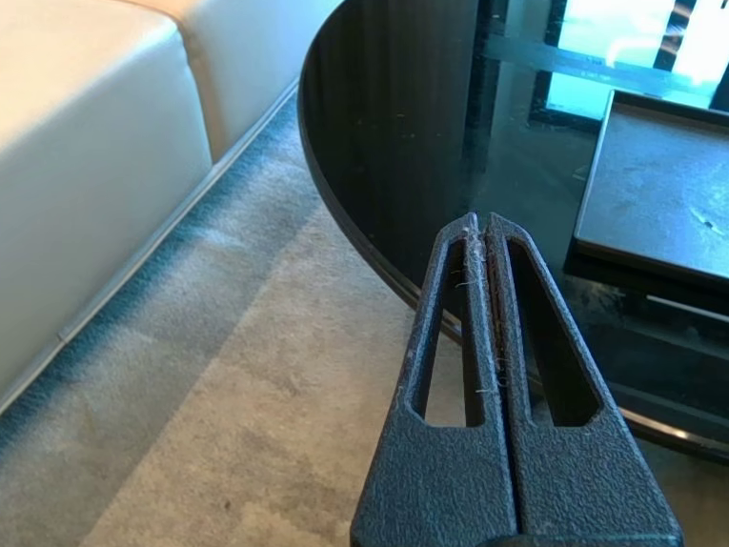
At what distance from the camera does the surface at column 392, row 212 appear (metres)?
Approx. 0.552 m
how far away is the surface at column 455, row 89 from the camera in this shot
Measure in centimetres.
Approx. 68.1 cm
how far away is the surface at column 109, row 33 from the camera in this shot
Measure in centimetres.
Approx. 84.2 cm
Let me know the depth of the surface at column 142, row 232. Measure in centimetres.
Approx. 95.7 cm
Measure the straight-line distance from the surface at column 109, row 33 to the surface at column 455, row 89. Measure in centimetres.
Approx. 47.1 cm
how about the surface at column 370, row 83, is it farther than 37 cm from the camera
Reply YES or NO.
YES
